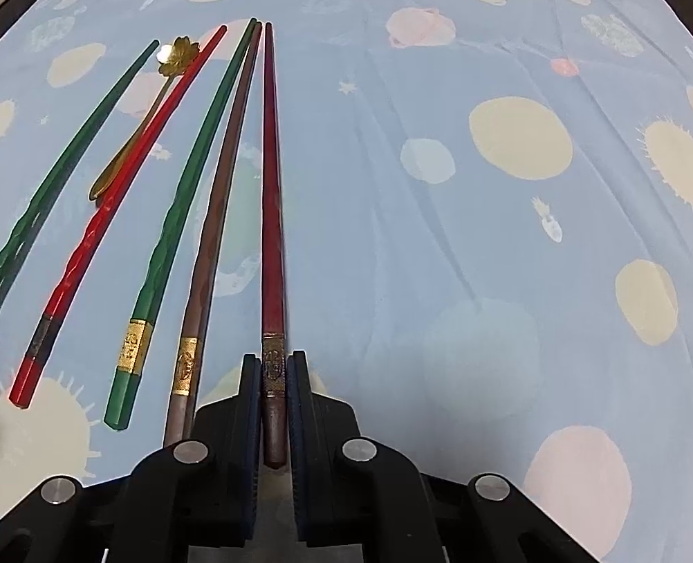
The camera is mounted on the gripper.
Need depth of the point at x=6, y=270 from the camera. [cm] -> Roughly 15.4 cm from the viewpoint.
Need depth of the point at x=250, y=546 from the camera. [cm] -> Roughly 10.8 cm from the viewpoint.
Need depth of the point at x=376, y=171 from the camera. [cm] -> Roughly 16.9 cm from the viewpoint.
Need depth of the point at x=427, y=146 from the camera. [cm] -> Roughly 17.4 cm from the viewpoint.
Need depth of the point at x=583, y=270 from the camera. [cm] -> Roughly 14.6 cm from the viewpoint.
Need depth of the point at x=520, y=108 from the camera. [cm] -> Roughly 18.5 cm from the viewpoint.
